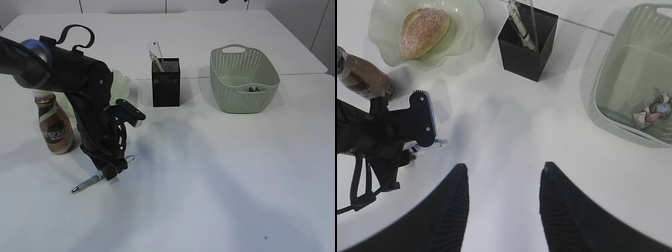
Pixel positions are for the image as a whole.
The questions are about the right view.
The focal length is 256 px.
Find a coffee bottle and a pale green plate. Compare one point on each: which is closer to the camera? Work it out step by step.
Coffee bottle: at (363, 78), depth ≈ 42.2 cm
Pale green plate: at (467, 32), depth ≈ 52.0 cm
Depths: 42.2 < 52.0
Closer: coffee bottle
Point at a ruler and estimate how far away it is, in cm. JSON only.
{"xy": [534, 26], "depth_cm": 42.9}
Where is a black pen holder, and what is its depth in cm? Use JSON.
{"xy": [519, 60], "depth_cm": 43.4}
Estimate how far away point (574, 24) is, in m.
0.512
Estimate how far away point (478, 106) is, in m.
0.483
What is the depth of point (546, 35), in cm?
44.1
